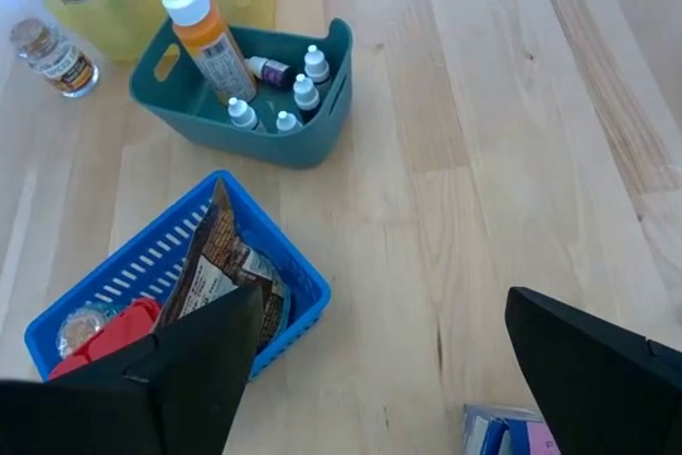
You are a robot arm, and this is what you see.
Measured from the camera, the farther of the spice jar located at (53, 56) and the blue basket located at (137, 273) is the spice jar.
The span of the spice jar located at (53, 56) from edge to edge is 1.4 inches.
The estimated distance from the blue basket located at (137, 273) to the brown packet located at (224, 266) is 3.6 inches.
